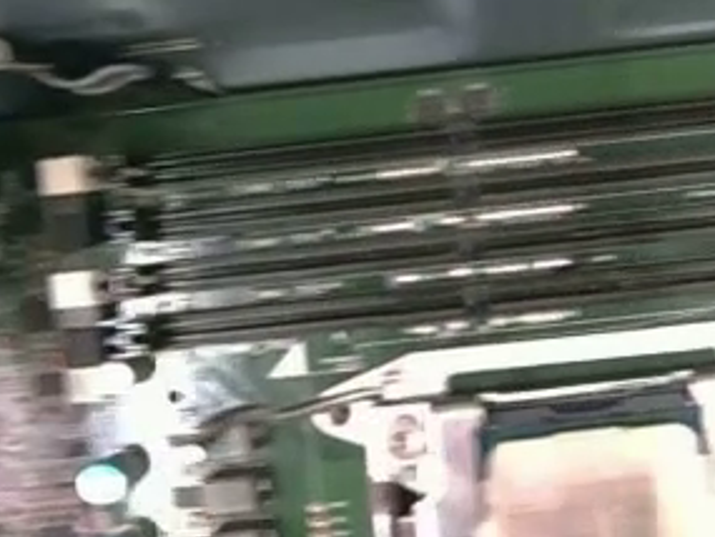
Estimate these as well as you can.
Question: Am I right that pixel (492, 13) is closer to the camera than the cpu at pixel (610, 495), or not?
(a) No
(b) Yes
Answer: (b) Yes

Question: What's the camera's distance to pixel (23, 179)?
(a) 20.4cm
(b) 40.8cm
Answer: (a) 20.4cm

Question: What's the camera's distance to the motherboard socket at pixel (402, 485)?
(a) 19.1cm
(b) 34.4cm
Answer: (a) 19.1cm

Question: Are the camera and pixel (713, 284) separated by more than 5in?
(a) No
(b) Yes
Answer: (b) Yes

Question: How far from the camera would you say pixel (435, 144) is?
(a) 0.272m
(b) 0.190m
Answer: (b) 0.190m

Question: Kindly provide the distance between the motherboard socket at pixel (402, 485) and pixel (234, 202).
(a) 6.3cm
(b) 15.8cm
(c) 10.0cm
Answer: (a) 6.3cm

